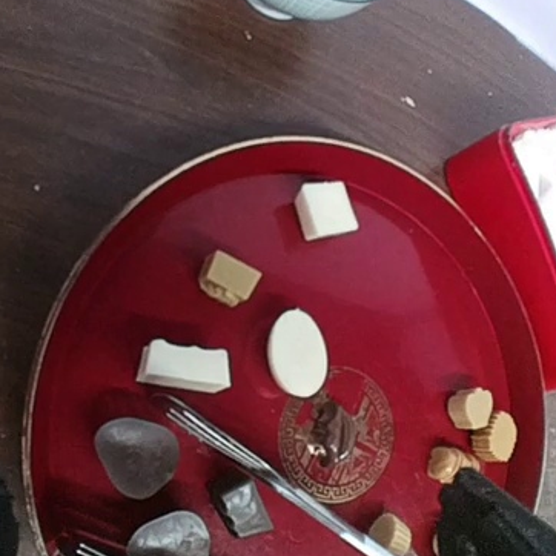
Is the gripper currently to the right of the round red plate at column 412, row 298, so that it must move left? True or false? False
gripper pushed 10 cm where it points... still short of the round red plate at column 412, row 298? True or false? True
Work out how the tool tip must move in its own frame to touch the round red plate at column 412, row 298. 10.7 cm right; 6.4 cm down; 18.4 cm forward
